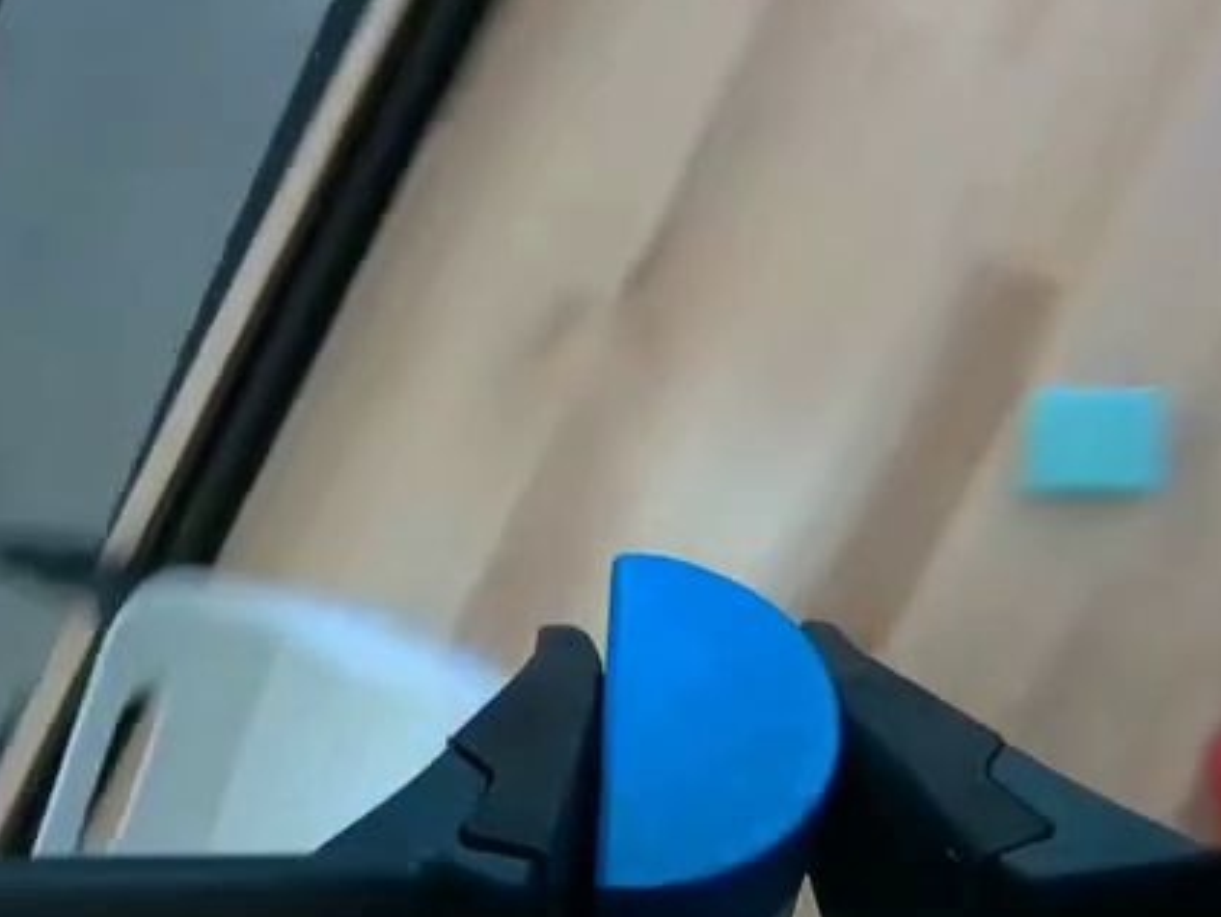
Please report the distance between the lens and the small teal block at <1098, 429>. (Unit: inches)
Around 11 in.
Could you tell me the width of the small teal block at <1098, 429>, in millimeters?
Around 39 mm.
